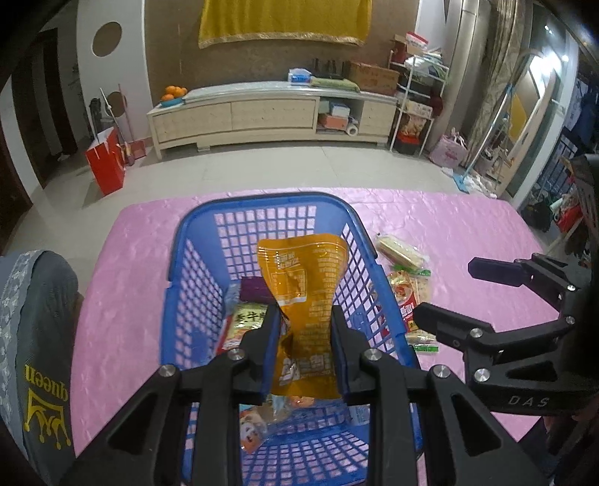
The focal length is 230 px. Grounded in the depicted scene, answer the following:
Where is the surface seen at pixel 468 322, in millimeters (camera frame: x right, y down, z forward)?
(82, 35, 87)

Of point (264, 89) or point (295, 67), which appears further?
point (295, 67)

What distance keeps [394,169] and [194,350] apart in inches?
59.58

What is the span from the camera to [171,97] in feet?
3.377

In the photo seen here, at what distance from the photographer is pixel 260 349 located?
0.080 metres

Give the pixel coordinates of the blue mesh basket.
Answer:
(262,198)

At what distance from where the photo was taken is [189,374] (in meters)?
0.067

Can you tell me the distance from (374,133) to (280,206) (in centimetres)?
157.0

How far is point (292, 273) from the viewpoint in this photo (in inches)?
4.56

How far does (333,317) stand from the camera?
102 mm

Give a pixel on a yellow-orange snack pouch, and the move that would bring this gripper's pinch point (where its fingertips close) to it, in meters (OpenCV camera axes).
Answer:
(305,269), offset (0.002, -0.025, -0.014)

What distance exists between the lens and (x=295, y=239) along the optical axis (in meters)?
0.125

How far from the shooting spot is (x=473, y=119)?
1277mm

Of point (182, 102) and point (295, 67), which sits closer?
point (182, 102)

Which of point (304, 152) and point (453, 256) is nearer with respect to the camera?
point (453, 256)

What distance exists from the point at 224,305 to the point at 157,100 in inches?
72.63

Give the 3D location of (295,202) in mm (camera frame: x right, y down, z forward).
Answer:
(-7, -49, 231)

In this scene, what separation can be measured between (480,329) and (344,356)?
7.0cm

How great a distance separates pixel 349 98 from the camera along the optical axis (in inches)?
47.77
